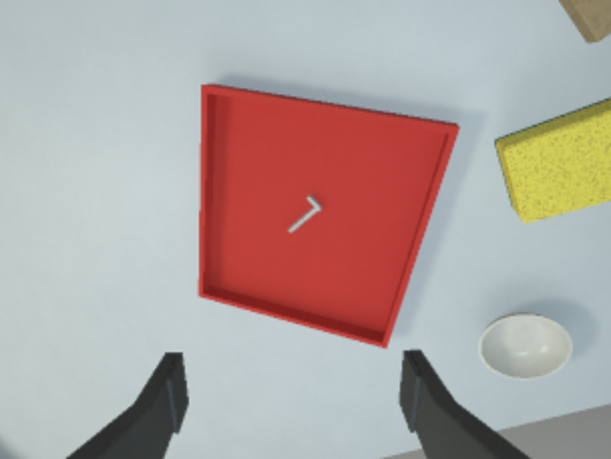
<question>I'm aiming for the hex key at (x=306, y=216): left or right from here?</question>
<answer>Right.</answer>
<question>To point my fingers straight at the sponge at (x=593, y=154), up or down in my image?</question>
<answer>Up.</answer>
<question>Tell me if the tool tip is pointed at the tray at (x=352, y=220) with no more than 0.032 m of miss. Reply YES or NO.</question>
<answer>NO.</answer>
<question>What's the remaining forward stroke to the bowl at (x=525, y=347)?</question>
<answer>0.239 m.</answer>
<question>How far forward is the tray at (x=352, y=220), measured from the fingertips along where the gripper points?</question>
<answer>0.275 m.</answer>
<question>Depth estimate for the hex key at (x=306, y=216), please.</question>
<answer>0.411 m.</answer>
<question>Tell me the up/down offset of pixel (x=483, y=15) relative to the end effector's line of sight in the wrist image.</question>
<answer>Up: 0.167 m.</answer>
